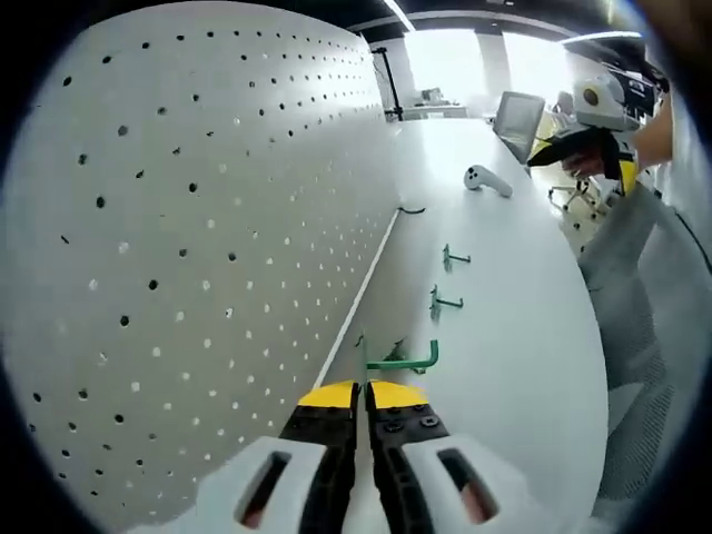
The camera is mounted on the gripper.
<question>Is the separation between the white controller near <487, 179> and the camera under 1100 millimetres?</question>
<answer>Yep</answer>
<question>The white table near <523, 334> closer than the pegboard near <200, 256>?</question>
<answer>Nope</answer>
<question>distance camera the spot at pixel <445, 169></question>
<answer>The depth is 62.1 centimetres.</answer>
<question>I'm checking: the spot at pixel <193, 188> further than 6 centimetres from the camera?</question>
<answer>Yep</answer>
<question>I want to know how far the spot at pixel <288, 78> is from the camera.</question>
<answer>It's about 14.8 centimetres away.</answer>
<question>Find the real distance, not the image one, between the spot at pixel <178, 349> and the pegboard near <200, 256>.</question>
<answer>Straight line: 5.7 centimetres.</answer>
